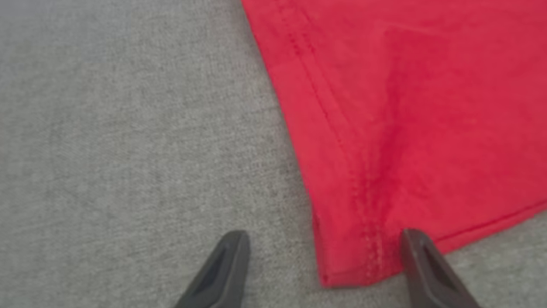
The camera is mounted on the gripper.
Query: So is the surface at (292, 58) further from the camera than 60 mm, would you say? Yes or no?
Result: Yes.
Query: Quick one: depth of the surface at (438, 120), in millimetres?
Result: Roughly 117 mm.
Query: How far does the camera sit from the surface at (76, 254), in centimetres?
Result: Roughly 11.0 cm.
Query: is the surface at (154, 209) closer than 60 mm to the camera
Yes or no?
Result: No.
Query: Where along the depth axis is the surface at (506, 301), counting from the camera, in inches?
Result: Roughly 3.3 in.
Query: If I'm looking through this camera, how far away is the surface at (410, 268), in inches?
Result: Roughly 3.4 in.
